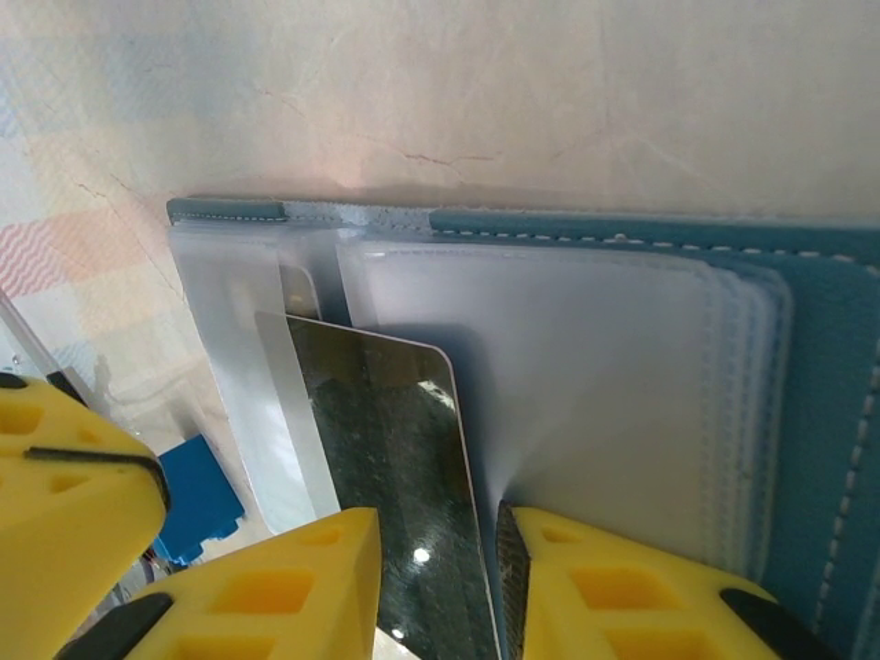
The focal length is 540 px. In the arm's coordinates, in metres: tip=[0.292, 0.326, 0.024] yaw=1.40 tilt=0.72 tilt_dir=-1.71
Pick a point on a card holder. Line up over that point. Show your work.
Card holder: at (817, 414)
Where the gripper would land: (450, 528)
Gap right in the picture ≈ 0.044 m
Gap up in the picture ≈ 0.039 m
Picture right, in the arm's axes = (cos(yaw), sin(yaw)) = (cos(1.40), sin(1.40)) = (0.170, 0.985)
Picture up, in the arm's axes = (-sin(yaw), cos(yaw)) = (-0.985, 0.170)
Move = gap right × picture right + gap up × picture up = 0.044 × (0.170, 0.985) + 0.039 × (-0.985, 0.170) = (-0.031, 0.050) m
Target = tip + move = (0.292, 0.326) + (-0.031, 0.050) = (0.261, 0.376) m
Distance to move = √((-0.031)² + 0.050²) = 0.059 m
Lined up before moving (within 0.02 m)? 0.059 ≥ 0.02, so no
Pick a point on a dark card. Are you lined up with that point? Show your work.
Dark card: at (393, 440)
Where the gripper would land: (450, 528)
Gap right in the picture ≈ -0.012 m
Gap up in the picture ≈ 0.013 m
Picture right, in the arm's axes = (cos(yaw), sin(yaw)) = (cos(1.40), sin(1.40)) = (0.170, 0.985)
Picture up, in the arm's axes = (-sin(yaw), cos(yaw)) = (-0.985, 0.170)
Move = gap right × picture right + gap up × picture up = -0.012 × (0.170, 0.985) + 0.013 × (-0.985, 0.170) = (-0.015, -0.010) m
Target = tip + move = (0.292, 0.326) + (-0.015, -0.010) = (0.277, 0.316) m
Distance to move = √((-0.015)² + (-0.010)²) = 0.018 m
Lined up (within 0.02 m)? 0.018 < 0.02, so yes
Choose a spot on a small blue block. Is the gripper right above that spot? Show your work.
Small blue block: at (198, 495)
Where the gripper would land: (450, 528)
Gap right in the picture ≈ -0.136 m
Gap up in the picture ≈ -0.082 m (as if seen from straight overhead; perspective puts the point's pixel above the landing spot)
Picture right, in the arm's axes = (cos(yaw), sin(yaw)) = (cos(1.40), sin(1.40)) = (0.170, 0.985)
Picture up, in the arm's axes = (-sin(yaw), cos(yaw)) = (-0.985, 0.170)
Move = gap right × picture right + gap up × picture up = -0.136 × (0.170, 0.985) + (-0.082) × (-0.985, 0.170) = (0.058, -0.148) m
Target = tip + move = (0.292, 0.326) + (0.058, -0.148) = (0.350, 0.178) m
Distance to move = √(0.058² + (-0.148)²) = 0.159 m
Lined up (within 0.02 m)? 0.159 ≥ 0.02, so no
